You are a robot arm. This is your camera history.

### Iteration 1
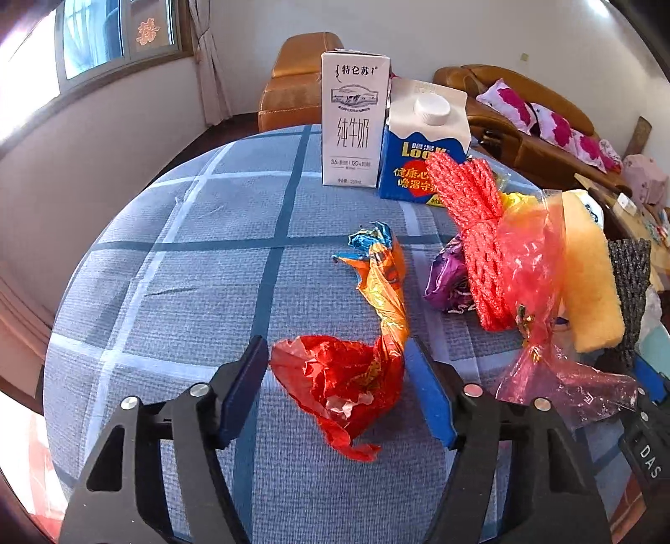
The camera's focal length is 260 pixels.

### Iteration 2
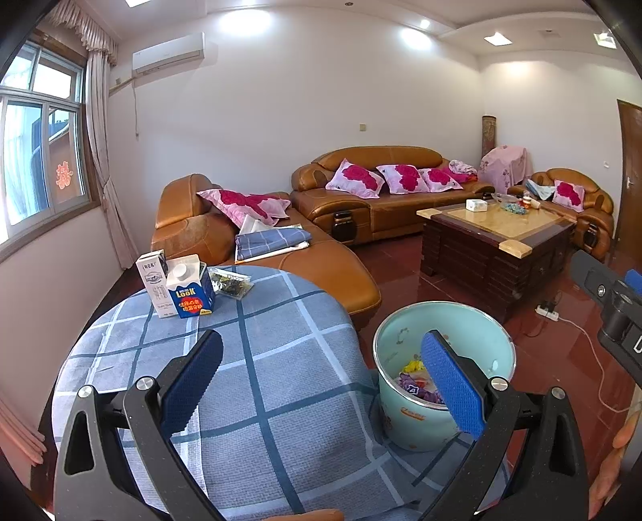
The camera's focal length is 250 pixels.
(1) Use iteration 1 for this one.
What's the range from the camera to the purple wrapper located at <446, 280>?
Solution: 13.5 cm
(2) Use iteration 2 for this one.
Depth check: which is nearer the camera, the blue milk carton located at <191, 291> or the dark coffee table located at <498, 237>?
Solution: The blue milk carton
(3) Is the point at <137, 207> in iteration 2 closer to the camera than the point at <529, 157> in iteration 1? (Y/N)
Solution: N
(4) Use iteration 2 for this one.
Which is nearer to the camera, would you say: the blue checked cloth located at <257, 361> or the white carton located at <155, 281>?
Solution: The blue checked cloth
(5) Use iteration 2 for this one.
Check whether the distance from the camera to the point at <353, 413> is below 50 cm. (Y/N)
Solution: Y
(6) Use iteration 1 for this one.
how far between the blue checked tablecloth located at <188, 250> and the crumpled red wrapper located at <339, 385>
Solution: 16.6 cm
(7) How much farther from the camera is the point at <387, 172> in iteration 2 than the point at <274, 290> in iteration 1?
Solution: 223.7 cm
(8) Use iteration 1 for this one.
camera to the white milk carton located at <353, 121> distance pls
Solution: 19.1 cm
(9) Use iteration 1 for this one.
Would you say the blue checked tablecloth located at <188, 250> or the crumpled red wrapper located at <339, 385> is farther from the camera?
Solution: The blue checked tablecloth
